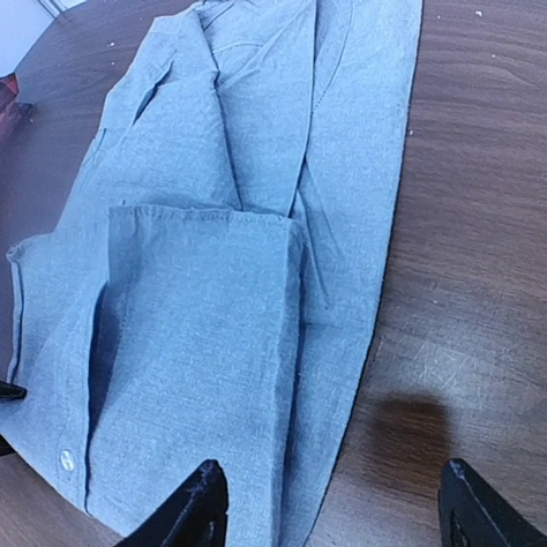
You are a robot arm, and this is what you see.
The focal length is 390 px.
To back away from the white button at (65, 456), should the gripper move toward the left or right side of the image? right
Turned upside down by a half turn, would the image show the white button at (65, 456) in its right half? yes
